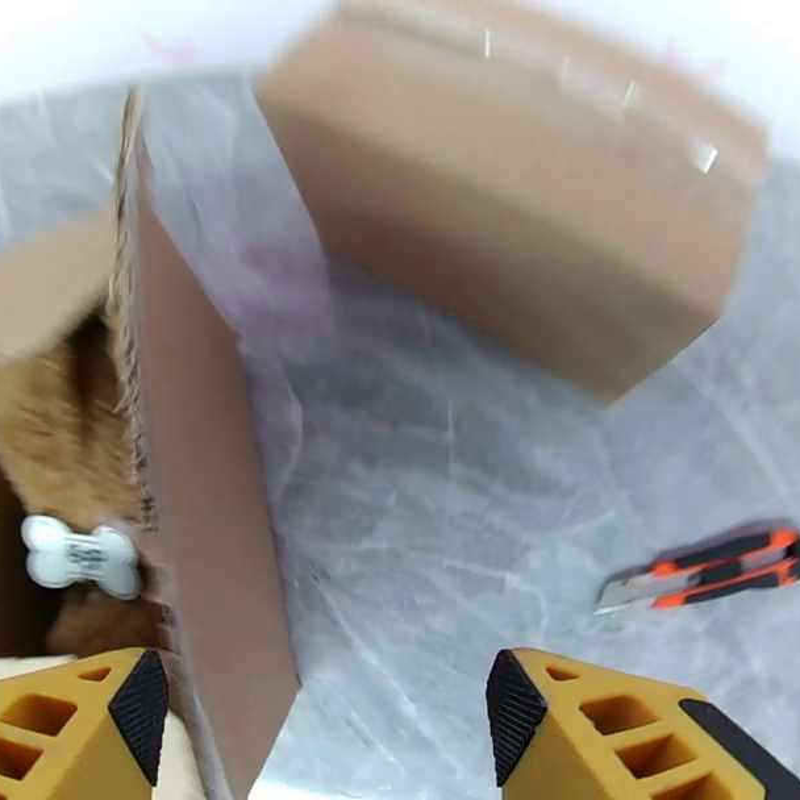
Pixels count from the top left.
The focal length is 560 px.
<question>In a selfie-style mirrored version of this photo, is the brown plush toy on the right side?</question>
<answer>Yes.</answer>
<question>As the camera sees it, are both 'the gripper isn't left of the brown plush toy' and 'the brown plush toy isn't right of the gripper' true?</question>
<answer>Yes.</answer>
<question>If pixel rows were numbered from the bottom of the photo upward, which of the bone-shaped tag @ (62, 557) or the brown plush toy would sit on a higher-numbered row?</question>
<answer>The brown plush toy.</answer>
